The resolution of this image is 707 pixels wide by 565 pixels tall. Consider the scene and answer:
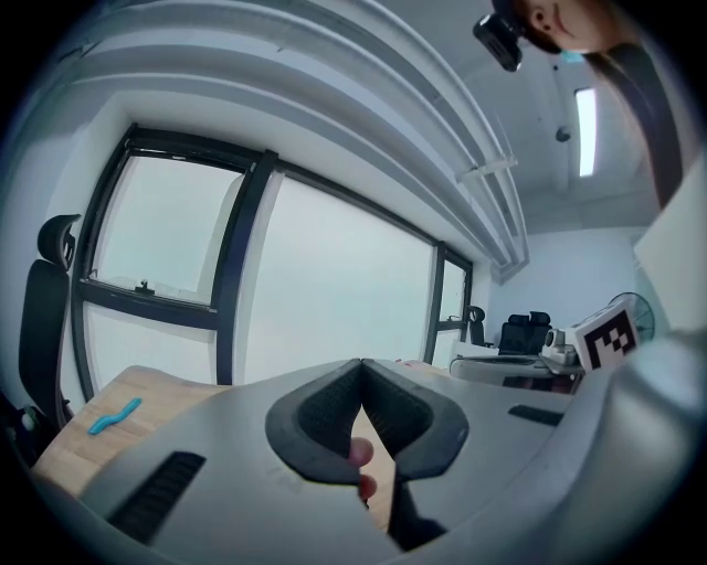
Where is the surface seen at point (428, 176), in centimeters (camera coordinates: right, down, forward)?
(51.5, -75.8, 103.4)

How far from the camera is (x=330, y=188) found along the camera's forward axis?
0.94 metres

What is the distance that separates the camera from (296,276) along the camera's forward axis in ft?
2.96

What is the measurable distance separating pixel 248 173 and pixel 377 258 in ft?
3.18

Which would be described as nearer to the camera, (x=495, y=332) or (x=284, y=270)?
(x=284, y=270)

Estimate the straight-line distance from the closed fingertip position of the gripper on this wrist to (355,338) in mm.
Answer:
1061

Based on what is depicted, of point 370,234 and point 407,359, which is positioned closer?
point 370,234

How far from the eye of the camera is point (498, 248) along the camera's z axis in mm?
1893

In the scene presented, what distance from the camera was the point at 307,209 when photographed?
924 mm

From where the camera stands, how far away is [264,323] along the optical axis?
80.3 centimetres

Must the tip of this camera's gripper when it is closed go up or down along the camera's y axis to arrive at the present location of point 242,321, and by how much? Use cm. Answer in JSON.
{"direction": "down", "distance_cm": 15.7}

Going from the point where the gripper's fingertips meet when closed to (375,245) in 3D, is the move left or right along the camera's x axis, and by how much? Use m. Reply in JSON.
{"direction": "right", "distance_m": 0.127}

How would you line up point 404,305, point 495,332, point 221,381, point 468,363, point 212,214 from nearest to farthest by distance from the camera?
1. point 468,363
2. point 221,381
3. point 212,214
4. point 404,305
5. point 495,332

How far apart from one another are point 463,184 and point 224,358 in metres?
1.77

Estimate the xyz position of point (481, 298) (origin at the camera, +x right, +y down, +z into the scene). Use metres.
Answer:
(1.657, 0.240, 1.915)

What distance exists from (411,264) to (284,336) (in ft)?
3.79

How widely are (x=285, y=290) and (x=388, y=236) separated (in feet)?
2.82

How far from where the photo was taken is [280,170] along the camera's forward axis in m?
0.79

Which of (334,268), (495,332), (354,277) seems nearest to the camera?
(334,268)

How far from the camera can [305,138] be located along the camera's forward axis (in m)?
0.62

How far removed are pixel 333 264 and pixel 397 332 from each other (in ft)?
2.61

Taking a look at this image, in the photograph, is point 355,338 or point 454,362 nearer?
point 454,362

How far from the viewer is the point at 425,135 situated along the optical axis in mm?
685

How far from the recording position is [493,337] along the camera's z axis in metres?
2.25

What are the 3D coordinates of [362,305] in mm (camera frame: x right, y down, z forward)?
(43, 172, 1147)

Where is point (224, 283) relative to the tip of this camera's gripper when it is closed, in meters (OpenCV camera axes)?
(-0.586, -0.042, 0.509)

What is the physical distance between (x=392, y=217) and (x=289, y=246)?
79.9cm
